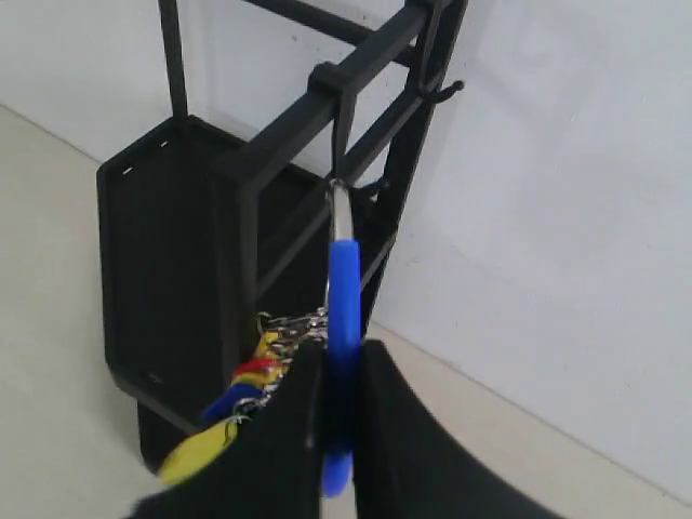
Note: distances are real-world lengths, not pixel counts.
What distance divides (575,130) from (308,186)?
8.63 inches

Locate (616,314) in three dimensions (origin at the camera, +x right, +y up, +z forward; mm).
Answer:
(208, -59, 411)

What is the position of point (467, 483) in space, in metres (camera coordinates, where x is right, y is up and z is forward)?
(0.015, -0.030, 0.066)

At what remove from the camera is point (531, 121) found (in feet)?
1.168

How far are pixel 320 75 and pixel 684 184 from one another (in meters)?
0.256

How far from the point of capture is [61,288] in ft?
1.888

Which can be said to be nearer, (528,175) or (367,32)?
(367,32)

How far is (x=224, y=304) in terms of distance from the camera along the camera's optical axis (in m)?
0.203

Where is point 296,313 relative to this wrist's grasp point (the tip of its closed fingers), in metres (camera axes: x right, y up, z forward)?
(-0.032, -0.021, 0.248)

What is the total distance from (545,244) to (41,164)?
0.627 metres

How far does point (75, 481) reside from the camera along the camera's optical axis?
450 millimetres

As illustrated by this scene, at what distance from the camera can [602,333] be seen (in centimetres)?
43.0

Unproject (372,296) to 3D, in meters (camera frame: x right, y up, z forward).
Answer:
(0.027, -0.058, 0.518)

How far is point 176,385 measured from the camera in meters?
0.330

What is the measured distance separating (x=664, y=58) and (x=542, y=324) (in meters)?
0.239

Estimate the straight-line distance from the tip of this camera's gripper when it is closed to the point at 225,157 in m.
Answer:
0.077

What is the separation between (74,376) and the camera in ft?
1.677

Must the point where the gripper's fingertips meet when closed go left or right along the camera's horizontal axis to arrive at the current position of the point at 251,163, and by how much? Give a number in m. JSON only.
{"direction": "left", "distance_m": 0.028}

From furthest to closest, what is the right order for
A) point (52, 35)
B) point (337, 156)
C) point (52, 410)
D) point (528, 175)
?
point (52, 35) > point (52, 410) > point (528, 175) > point (337, 156)

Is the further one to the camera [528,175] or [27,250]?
[27,250]

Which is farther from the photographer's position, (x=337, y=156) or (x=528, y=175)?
(x=528, y=175)

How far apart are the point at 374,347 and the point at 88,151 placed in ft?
2.332

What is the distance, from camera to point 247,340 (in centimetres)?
21.9

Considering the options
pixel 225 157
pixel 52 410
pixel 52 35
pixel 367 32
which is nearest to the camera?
pixel 225 157

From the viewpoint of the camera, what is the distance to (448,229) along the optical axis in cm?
45.3

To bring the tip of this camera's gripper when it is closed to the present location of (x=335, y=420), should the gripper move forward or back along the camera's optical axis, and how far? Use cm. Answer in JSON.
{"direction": "back", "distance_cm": 2.3}

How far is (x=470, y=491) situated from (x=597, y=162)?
0.330 m
